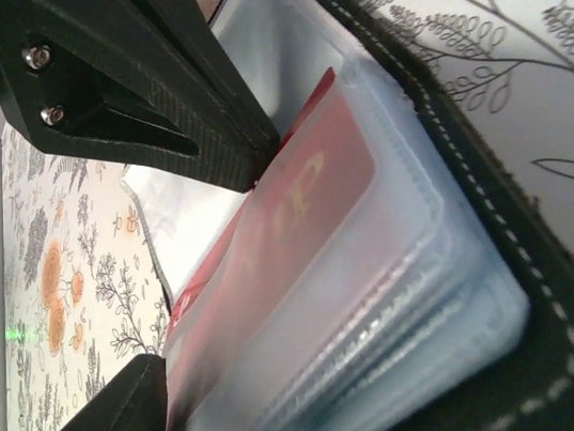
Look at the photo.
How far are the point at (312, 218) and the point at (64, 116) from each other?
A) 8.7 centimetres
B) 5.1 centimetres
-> A
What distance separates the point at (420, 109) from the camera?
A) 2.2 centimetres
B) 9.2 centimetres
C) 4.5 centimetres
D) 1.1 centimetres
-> B
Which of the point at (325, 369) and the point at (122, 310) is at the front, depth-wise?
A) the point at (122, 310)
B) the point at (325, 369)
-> B
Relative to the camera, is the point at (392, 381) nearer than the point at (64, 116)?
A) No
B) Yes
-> B
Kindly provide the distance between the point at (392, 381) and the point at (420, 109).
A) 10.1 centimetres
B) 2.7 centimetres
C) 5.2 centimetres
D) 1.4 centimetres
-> C
